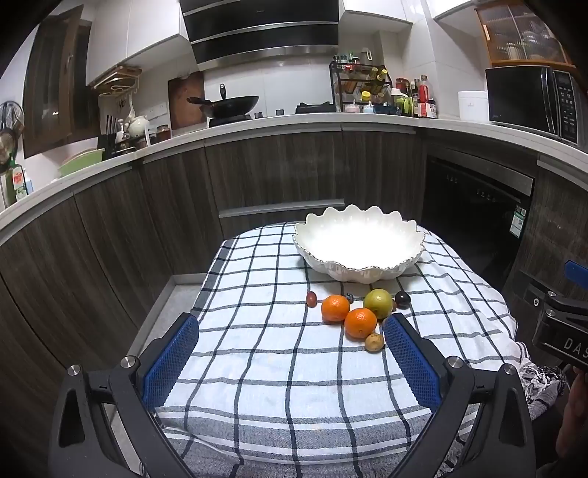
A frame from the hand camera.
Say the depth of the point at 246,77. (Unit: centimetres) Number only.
109.0
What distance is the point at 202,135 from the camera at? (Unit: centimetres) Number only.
79.2
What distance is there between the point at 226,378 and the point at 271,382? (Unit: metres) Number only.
0.061
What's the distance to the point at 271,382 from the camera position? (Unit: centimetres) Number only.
25.2
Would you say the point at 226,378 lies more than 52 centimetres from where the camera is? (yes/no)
No.
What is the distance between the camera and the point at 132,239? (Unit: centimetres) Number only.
83.2
